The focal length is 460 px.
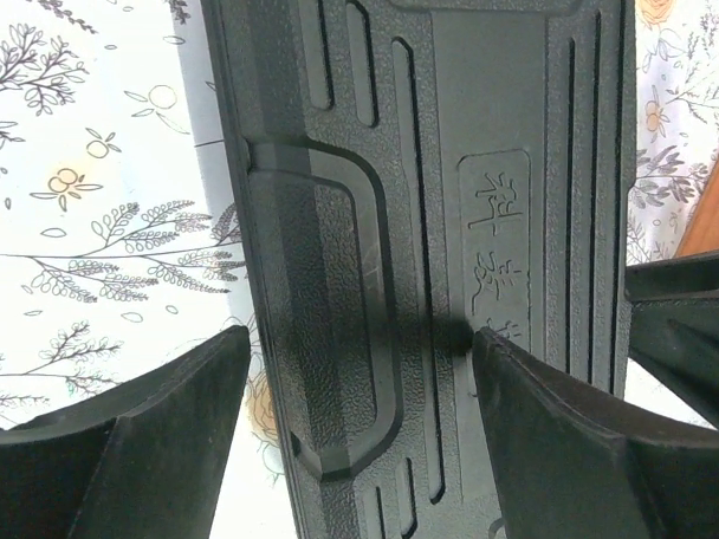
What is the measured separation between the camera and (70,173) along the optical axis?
5.87 inches

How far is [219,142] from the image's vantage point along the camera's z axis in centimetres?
16.7

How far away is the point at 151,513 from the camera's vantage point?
83 mm

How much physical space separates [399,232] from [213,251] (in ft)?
0.254

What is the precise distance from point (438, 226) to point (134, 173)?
0.103 metres

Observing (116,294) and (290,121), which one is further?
(116,294)

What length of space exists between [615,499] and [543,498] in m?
0.028

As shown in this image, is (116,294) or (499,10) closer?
(499,10)

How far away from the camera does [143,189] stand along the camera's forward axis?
0.159 m

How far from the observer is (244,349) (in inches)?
5.74

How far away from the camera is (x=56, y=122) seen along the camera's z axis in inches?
5.72

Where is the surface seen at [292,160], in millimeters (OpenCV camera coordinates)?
(-17, -28, 119)

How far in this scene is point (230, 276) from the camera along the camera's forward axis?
0.175 metres

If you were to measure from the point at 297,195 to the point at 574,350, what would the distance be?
0.373ft

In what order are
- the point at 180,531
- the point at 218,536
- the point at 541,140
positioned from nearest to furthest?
the point at 180,531 < the point at 541,140 < the point at 218,536

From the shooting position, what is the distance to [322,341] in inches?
4.95

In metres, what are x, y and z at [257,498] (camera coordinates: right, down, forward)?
(-0.044, 0.098, 0.195)

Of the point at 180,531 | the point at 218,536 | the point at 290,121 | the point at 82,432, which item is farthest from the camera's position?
the point at 218,536

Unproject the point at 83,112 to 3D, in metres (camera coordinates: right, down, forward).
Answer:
(-0.088, -0.050, 0.148)

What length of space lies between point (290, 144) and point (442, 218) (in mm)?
48

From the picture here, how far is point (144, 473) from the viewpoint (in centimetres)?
8.0

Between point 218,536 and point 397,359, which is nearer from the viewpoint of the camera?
point 397,359
